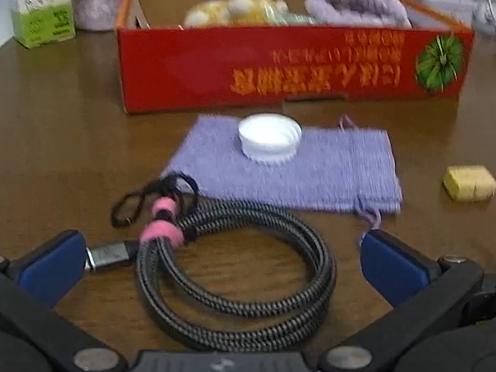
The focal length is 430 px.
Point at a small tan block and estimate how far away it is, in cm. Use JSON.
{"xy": [468, 181], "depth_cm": 24.1}
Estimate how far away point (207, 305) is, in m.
0.171
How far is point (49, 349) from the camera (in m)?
0.061
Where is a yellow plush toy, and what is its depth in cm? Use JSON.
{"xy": [231, 9], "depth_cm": 41.1}
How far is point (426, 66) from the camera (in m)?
0.369
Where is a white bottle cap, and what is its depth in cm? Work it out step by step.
Location: (269, 139)
Edges: (239, 139), (300, 139)
Span in pixels = 300 - 239 = 61 px
Actual span ≈ 4.0 cm
Depth = focal length · actual span / span in pixels = 430 · 4.0 / 61 = 28.2 cm
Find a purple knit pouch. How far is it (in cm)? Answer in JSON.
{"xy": [301, 165], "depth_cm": 27.4}
